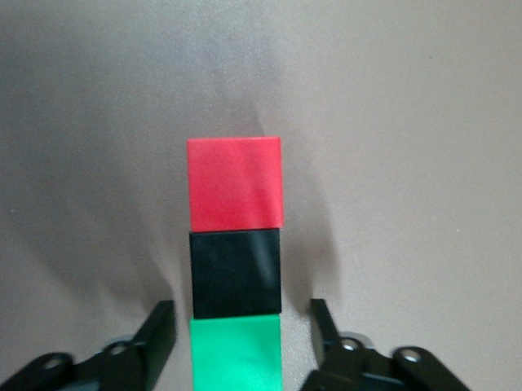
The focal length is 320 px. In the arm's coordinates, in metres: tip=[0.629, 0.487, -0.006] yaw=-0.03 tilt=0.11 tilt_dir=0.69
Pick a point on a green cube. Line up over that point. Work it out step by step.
Green cube: pixel (236, 350)
Spot straight below the gripper: (242, 311)
Gap right in the image ≈ -0.003 m
Gap up in the image ≈ 0.004 m
Image right, in the arm's axes = (cos(yaw), sin(yaw)) = (cos(-0.03), sin(-0.03)) = (1.000, -0.030)
Image up, in the arm's axes = (-sin(yaw), cos(yaw)) = (0.030, 1.000)
Move = gap right · image right + gap up · image up = -0.003 · (1.000, -0.030) + 0.004 · (0.030, 1.000) = (-0.003, 0.004) m
Target = tip + move = (0.629, 0.487) + (-0.003, 0.004) = (0.626, 0.491) m
Length of the move = √((-0.003)² + 0.004²) = 0.005 m
Lined up before the move (within 0.02 m)? 0.005 < 0.02, so yes
